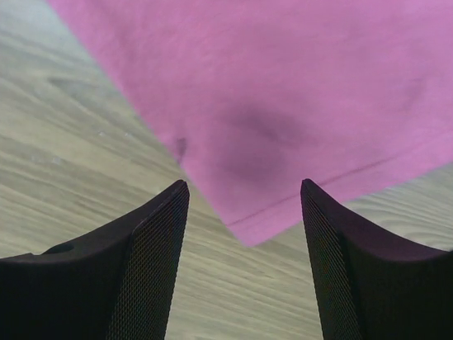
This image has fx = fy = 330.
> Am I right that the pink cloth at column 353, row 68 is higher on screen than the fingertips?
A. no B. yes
B.
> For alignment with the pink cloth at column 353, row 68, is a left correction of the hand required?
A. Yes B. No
B.
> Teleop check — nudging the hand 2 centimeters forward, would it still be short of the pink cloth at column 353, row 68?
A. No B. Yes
B.
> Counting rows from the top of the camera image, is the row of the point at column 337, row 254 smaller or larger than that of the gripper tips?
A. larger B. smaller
A.
